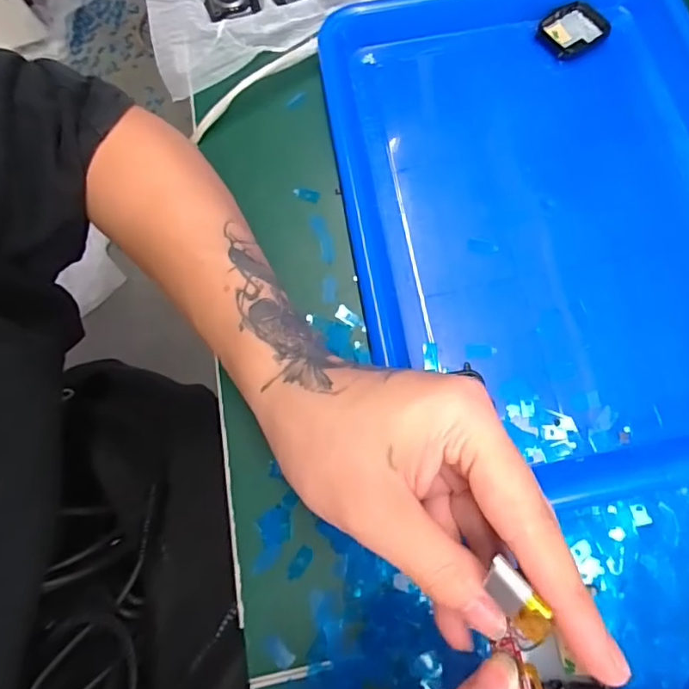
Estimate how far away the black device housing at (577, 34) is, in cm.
36.5
